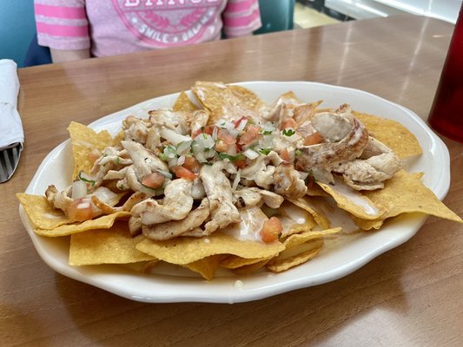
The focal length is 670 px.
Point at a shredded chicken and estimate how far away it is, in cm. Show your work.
Position in the image: (334, 142)
Edge pixels: (298, 166), (361, 123)
Size in the image = sqrt((361 - 298)^2 + (166 - 123)^2) = 76 px
Real size: about 6.2 cm
Depth = focal length * real size / size in the image = 670 * 6.2 / 76 = 54.7 cm
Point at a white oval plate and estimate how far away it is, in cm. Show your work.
Position in the image: (262, 279)
Edge pixels: (40, 255), (446, 172)
Size in the image = sqrt((446 - 40)^2 + (255 - 172)^2) = 414 px
Real size: about 29.4 cm
Depth = focal length * real size / size in the image = 670 * 29.4 / 414 = 47.6 cm
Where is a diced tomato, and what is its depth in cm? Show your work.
Position in the image: (271, 230)
Edge pixels: (265, 242), (277, 218)
Size in the image = sqrt((277 - 265)^2 + (242 - 218)^2) = 27 px
Real size: about 2.0 cm
Depth = focal length * real size / size in the image = 670 * 2.0 / 27 = 49.6 cm
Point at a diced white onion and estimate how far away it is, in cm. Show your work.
Position in the image: (173, 136)
Edge pixels: (159, 132), (189, 140)
Size in the image = sqrt((189 - 159)^2 + (140 - 132)^2) = 31 px
Real size: about 2.7 cm
Depth = focal length * real size / size in the image = 670 * 2.7 / 31 = 58.4 cm
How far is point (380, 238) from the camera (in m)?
0.48
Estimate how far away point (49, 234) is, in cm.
46.9
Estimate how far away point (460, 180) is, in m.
0.60
